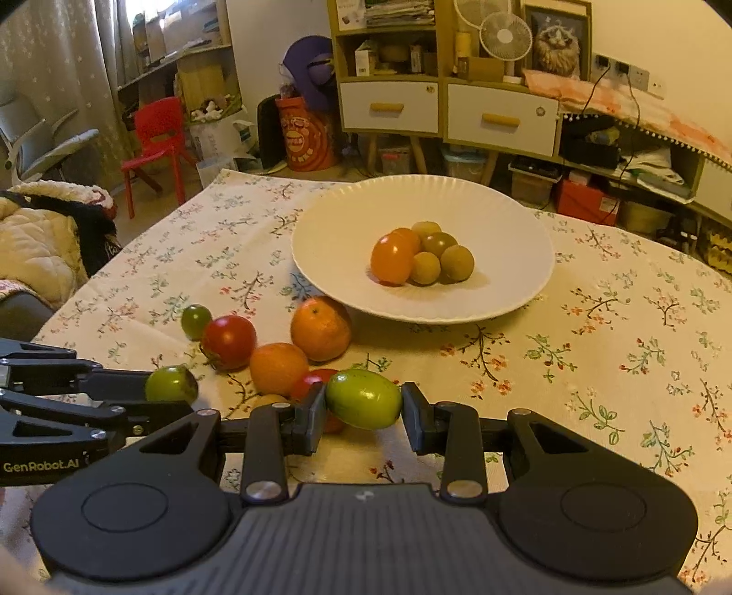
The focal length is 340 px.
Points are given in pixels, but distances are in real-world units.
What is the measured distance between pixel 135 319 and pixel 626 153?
1.288m

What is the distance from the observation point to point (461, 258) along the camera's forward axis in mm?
249

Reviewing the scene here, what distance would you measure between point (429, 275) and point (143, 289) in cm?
29.5

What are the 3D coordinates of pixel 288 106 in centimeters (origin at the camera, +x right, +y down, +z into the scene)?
(-31.2, -84.9, 120.8)

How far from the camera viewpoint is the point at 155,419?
136 mm

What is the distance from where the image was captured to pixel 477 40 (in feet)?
2.840

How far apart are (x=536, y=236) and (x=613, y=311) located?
0.093m

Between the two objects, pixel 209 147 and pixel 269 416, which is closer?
pixel 269 416

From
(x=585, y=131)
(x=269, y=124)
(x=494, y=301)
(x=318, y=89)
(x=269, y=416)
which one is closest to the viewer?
(x=269, y=416)

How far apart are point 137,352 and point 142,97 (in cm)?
220.3

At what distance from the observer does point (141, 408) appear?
0.130 meters

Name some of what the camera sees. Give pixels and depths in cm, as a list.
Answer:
- white plate (503, 274): 24.6 cm
- orange tomato (393, 258): 24.4 cm

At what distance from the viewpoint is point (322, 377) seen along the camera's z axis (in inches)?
7.41

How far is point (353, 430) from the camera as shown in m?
0.188

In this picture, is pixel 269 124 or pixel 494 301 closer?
pixel 494 301

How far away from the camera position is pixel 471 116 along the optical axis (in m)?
0.935

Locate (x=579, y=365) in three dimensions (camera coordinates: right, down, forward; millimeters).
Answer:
(148, 37, 199)

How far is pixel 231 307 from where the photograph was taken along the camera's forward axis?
0.916 ft
